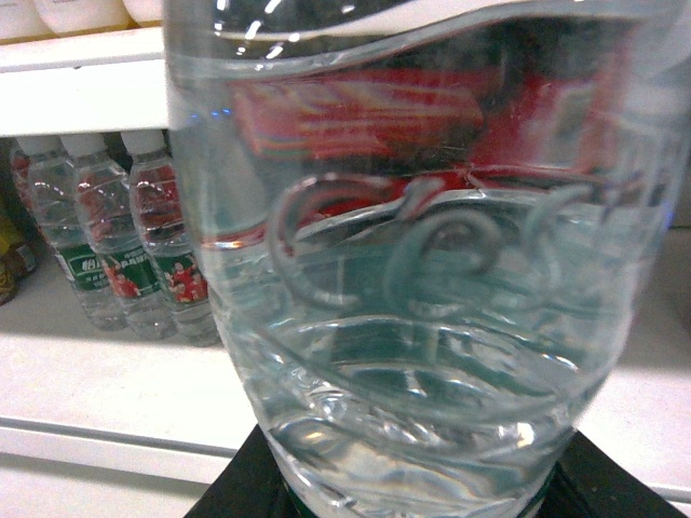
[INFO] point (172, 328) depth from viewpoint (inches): 18.7
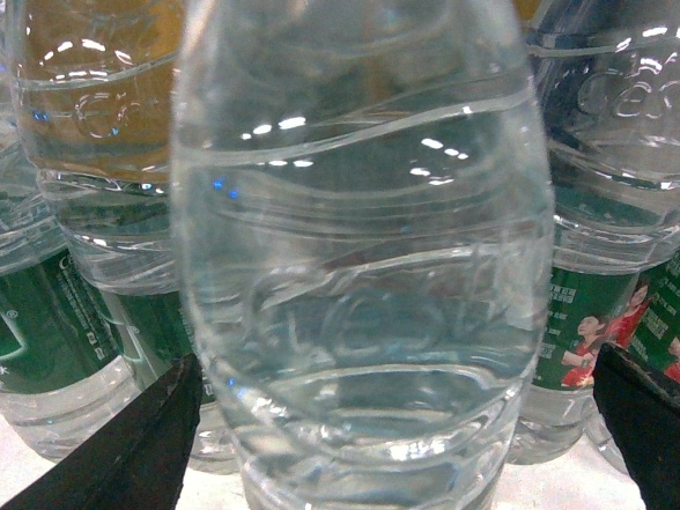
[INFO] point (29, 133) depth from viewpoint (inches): 4.8
